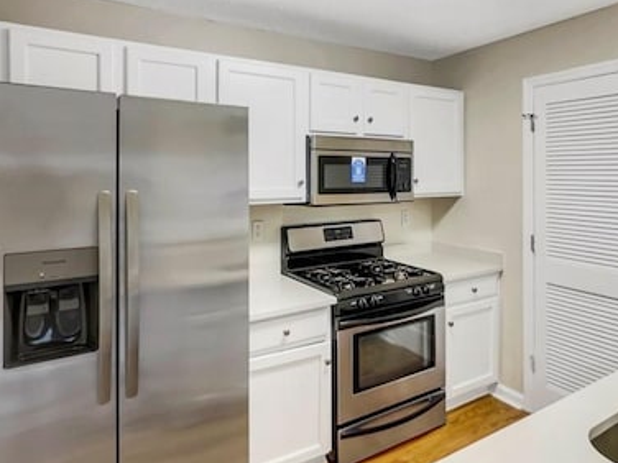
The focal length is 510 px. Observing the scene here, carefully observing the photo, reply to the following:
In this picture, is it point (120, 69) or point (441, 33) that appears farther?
point (441, 33)

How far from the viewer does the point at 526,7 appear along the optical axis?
2.67 metres

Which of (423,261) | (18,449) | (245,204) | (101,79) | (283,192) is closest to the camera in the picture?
(18,449)

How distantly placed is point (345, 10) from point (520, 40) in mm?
1146

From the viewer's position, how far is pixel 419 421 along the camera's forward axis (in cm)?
286

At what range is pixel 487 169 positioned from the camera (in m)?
3.36

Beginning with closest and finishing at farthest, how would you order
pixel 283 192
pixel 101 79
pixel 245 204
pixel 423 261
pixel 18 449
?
pixel 18 449 < pixel 245 204 < pixel 101 79 < pixel 283 192 < pixel 423 261

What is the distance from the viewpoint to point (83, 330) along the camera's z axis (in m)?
1.66

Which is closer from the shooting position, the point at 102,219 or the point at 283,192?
the point at 102,219

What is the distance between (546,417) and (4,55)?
2300 mm

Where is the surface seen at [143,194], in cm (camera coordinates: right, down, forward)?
(-54, -11, 174)

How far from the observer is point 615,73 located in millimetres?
2625

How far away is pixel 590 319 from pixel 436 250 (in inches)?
49.2

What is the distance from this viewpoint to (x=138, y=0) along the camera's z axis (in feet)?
8.55

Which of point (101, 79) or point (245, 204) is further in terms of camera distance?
point (101, 79)

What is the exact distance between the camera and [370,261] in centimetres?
329

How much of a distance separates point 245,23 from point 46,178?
1707 mm

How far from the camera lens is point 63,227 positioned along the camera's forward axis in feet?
5.29

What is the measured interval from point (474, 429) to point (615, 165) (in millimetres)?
1679

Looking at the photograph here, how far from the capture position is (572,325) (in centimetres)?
285

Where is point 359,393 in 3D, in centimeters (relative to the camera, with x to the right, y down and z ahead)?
(27, 86, 260)

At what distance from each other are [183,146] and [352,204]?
139 centimetres

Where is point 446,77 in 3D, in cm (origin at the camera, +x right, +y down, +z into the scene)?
(97, -106, 365)
